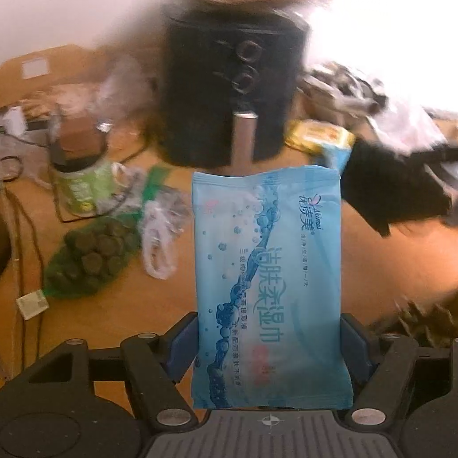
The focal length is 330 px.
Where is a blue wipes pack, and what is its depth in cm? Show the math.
Location: (266, 231)
Edges: (196, 287), (340, 287)
Size in the image = 340 - 196 = 144 px
Real size: about 6.0 cm
Distance from the camera = focal length * real size / size in the image = 330 * 6.0 / 144 = 13.8 cm
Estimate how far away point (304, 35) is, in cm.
42.4
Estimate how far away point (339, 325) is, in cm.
12.9
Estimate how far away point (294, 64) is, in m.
0.458
